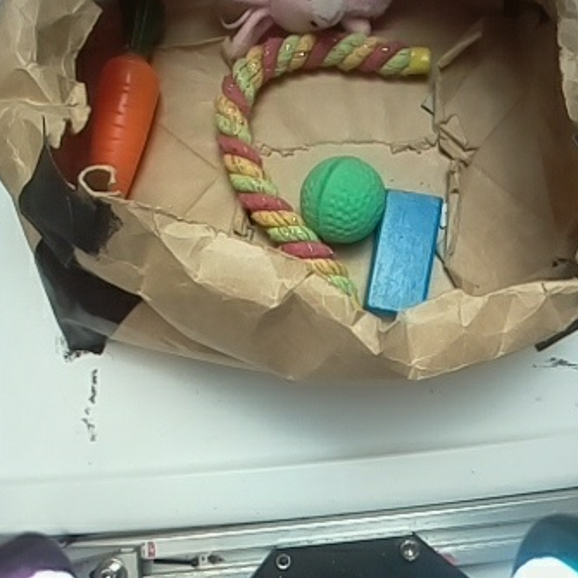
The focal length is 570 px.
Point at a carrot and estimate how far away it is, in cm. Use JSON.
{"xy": [123, 109], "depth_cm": 28.7}
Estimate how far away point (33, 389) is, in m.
0.300
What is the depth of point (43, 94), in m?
0.211
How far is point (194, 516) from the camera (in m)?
0.293
